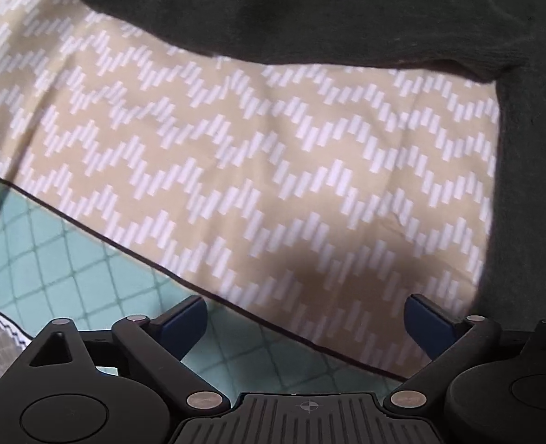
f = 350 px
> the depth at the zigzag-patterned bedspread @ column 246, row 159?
About 19.3 centimetres.
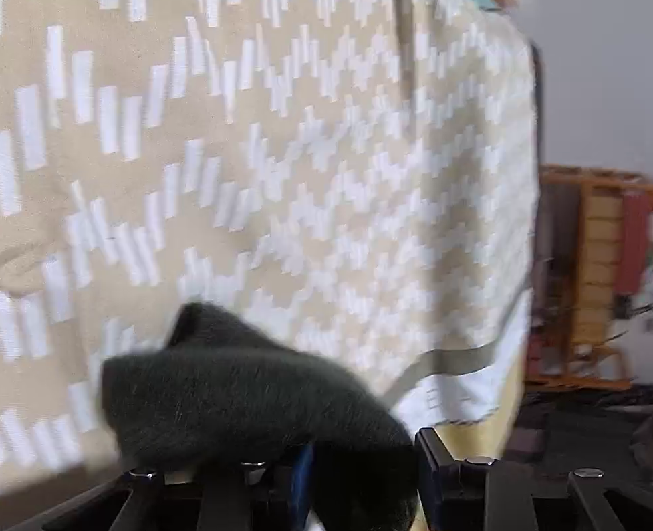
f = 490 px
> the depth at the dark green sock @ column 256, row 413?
About 10.4 centimetres.
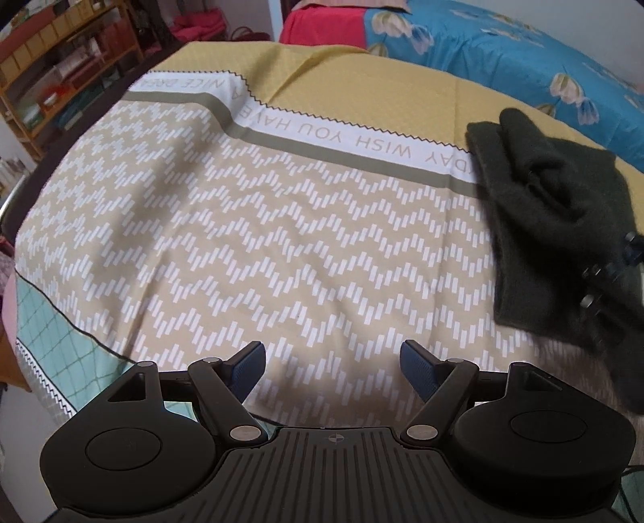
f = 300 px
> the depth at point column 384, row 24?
About 62.4 centimetres.
